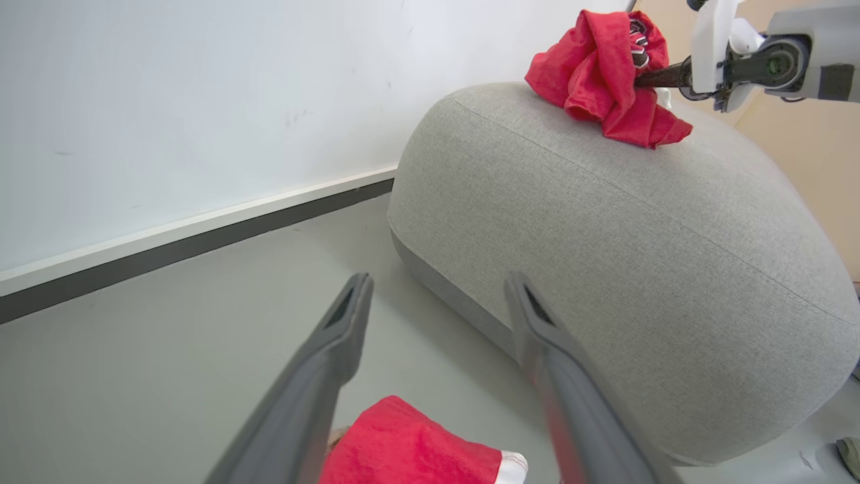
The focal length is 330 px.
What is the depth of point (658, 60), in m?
0.352
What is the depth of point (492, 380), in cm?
49.8
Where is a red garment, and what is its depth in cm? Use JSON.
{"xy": [580, 76], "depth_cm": 35.0}
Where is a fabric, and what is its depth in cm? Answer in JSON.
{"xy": [667, 243], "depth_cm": 31.2}
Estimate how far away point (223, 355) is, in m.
0.413
